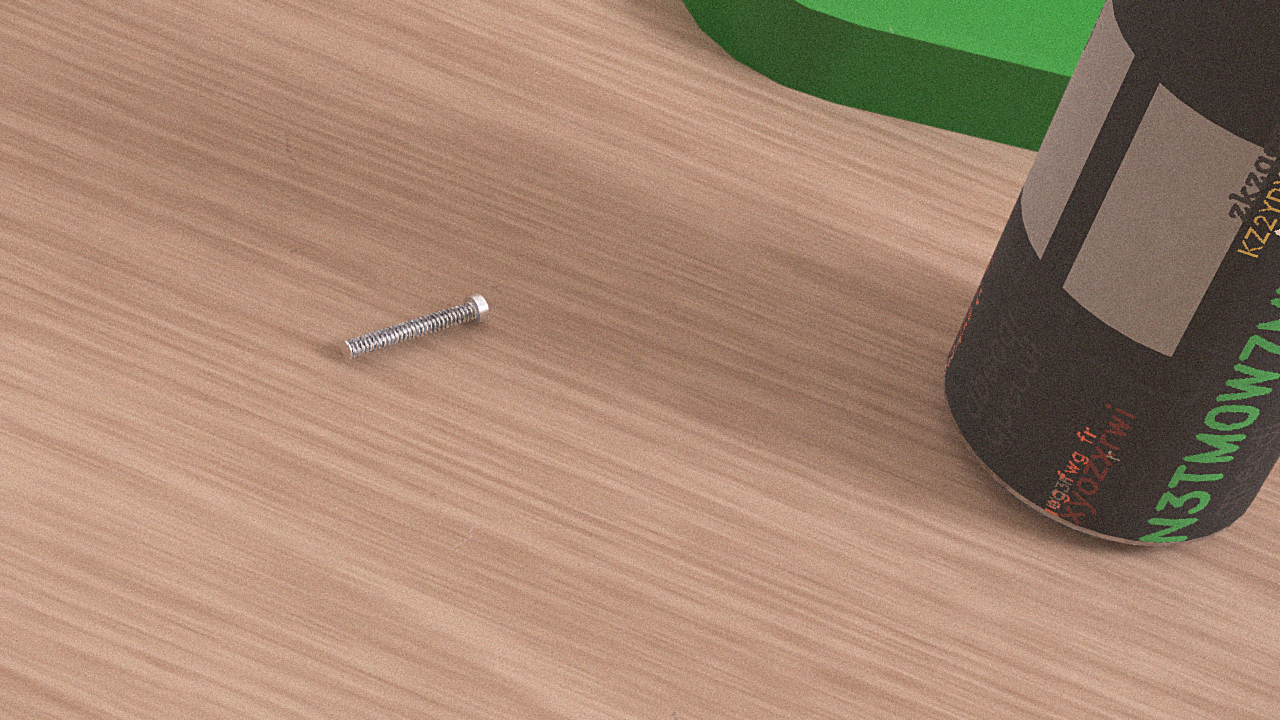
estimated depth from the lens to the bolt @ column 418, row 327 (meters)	0.373
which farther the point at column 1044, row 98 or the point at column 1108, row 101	point at column 1044, row 98
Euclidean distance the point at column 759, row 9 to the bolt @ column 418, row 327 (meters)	0.104
